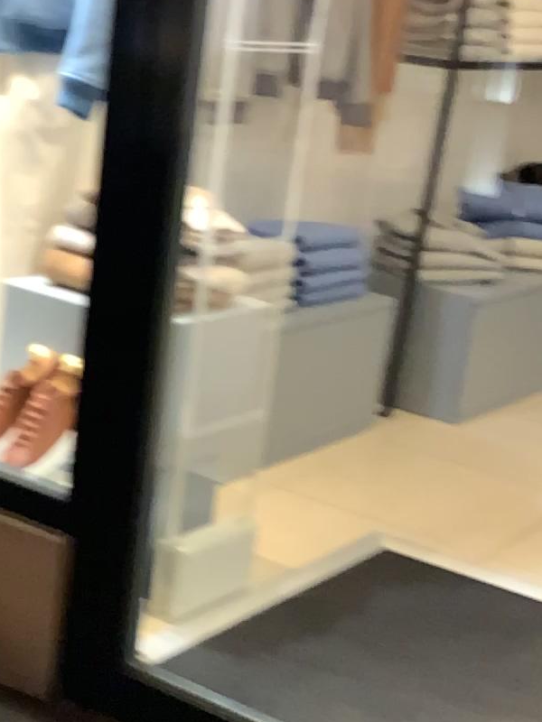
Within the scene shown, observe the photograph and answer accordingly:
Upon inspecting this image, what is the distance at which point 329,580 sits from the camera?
346 centimetres

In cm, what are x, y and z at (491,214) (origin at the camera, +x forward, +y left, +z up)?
(461, -68, 45)

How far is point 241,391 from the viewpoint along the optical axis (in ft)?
9.84

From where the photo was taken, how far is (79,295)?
3.08 metres

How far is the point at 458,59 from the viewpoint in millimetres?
4206

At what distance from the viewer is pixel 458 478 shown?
4.09 metres

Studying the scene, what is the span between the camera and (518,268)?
4600mm

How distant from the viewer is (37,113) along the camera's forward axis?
3.02 metres

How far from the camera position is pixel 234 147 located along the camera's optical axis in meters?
3.77

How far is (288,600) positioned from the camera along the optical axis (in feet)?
10.8
